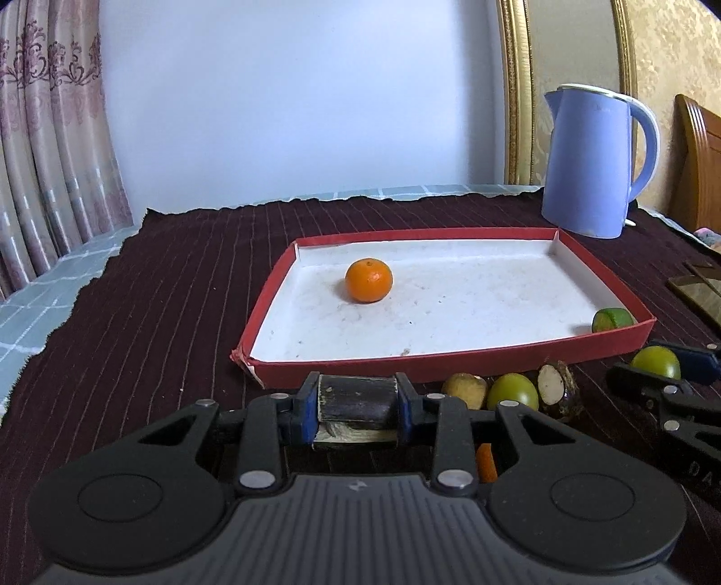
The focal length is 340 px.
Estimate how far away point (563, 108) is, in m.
0.37
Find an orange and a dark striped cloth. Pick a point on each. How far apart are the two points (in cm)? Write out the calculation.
Orange: at (369, 277), depth ≈ 28.8 cm
Dark striped cloth: at (148, 336), depth ≈ 28.2 cm
Offset across the image ≈ 22.0 cm
Depth offset = 28.8 - 28.2 = 0.6 cm
Total distance = sqrt(offset across the image^2 + depth offset^2) = sqrt(22.0^2 + 0.6^2) = 22.0 cm
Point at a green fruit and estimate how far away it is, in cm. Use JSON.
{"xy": [512, 386], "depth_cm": 17.0}
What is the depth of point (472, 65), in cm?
67.0
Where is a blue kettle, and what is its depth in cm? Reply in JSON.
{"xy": [589, 190], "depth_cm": 38.4}
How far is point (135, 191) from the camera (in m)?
0.92
